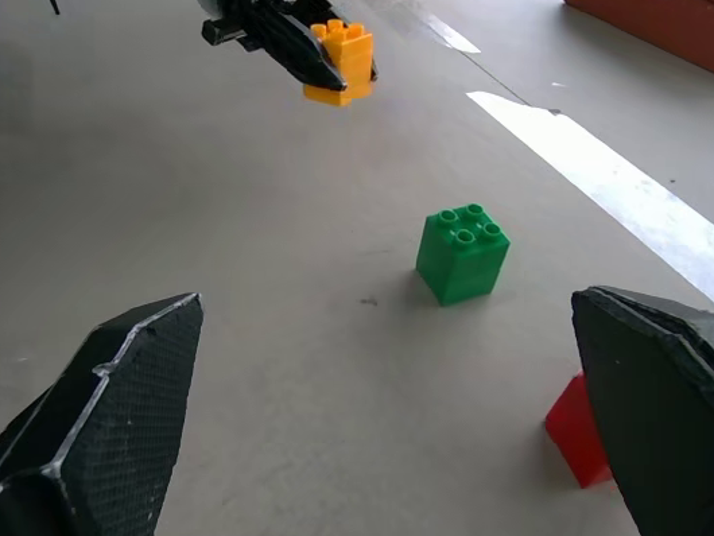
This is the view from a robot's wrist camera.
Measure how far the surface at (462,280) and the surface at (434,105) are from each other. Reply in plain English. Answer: 0.199 m
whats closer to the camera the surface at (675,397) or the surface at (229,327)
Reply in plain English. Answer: It's the surface at (675,397).
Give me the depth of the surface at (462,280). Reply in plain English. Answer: I'd estimate 0.265 m.
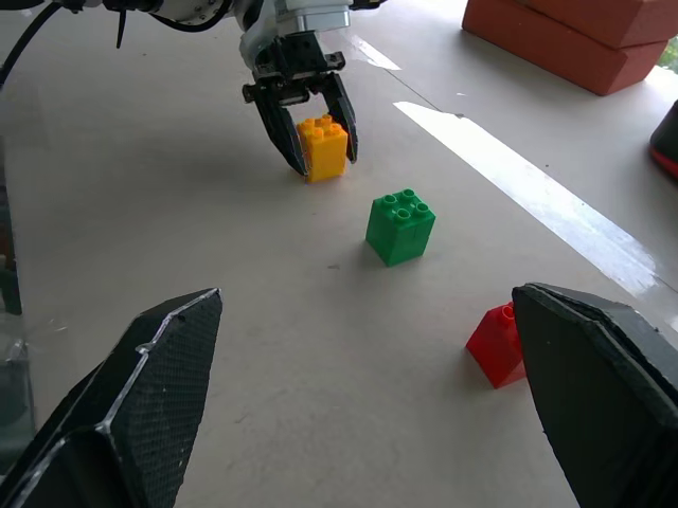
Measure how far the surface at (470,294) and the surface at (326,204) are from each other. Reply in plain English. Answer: 0.125 m
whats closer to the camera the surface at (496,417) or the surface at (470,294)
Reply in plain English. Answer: It's the surface at (496,417).
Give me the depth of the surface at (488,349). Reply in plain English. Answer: I'd estimate 0.229 m.
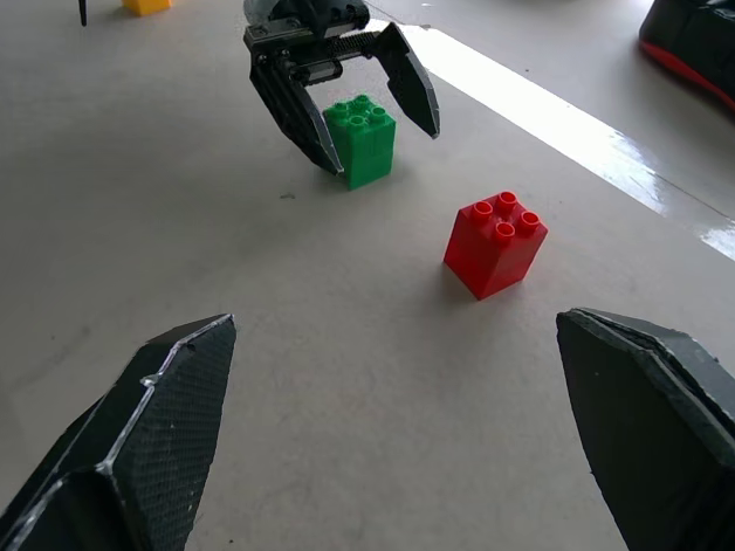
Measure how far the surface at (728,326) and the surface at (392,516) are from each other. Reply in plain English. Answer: 0.191 m
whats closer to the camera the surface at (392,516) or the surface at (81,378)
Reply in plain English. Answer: It's the surface at (392,516).
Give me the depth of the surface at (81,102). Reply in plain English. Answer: I'd estimate 0.313 m.
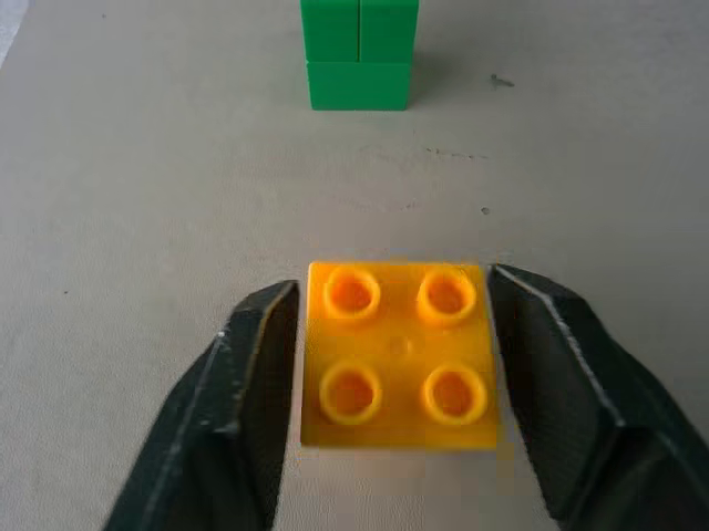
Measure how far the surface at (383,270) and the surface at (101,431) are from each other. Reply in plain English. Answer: 0.075 m
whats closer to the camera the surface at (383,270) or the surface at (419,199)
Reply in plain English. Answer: It's the surface at (383,270).
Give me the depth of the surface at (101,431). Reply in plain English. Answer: I'd estimate 0.099 m.
